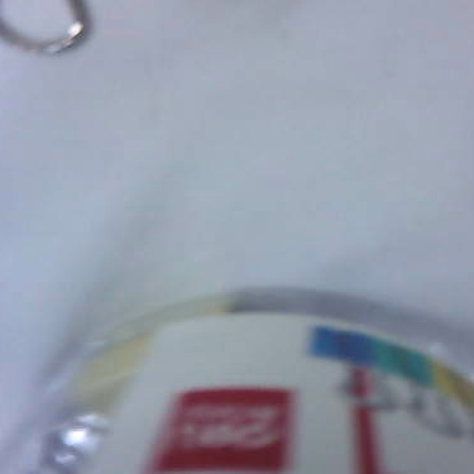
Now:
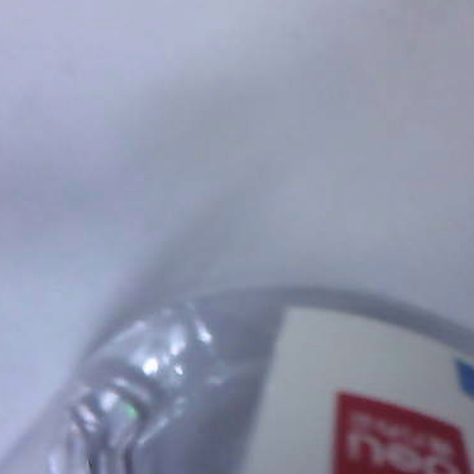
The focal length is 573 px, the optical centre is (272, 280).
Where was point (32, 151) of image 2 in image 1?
out of view
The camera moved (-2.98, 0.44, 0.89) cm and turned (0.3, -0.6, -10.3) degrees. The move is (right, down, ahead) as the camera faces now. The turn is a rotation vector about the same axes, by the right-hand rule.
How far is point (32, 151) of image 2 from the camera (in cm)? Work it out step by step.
Same point in image 1: out of view, so can't triangulate
Estimated depth ≈ 8.5 cm
